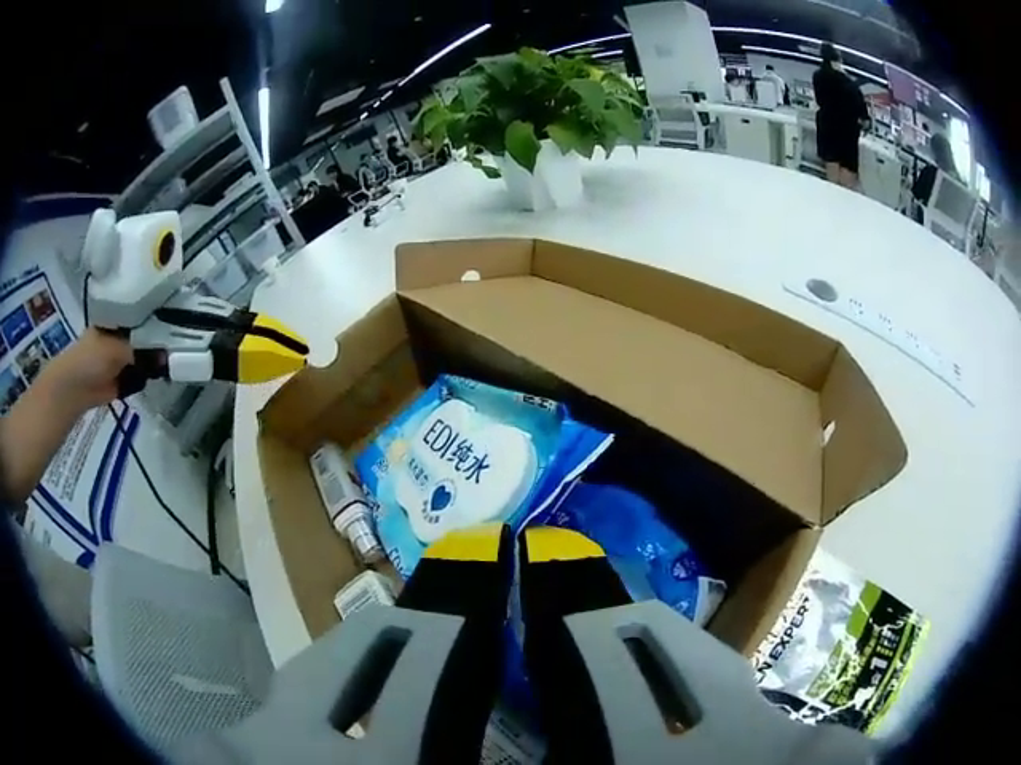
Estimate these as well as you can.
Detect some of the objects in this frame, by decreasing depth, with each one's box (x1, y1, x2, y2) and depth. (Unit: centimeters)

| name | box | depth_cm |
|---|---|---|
| potted green plant | [416, 48, 643, 210] | 38.2 |
| blue plastic package | [354, 376, 613, 579] | 16.2 |
| cardboard box | [258, 239, 906, 655] | 11.5 |
| blue plastic package | [546, 481, 726, 626] | 11.1 |

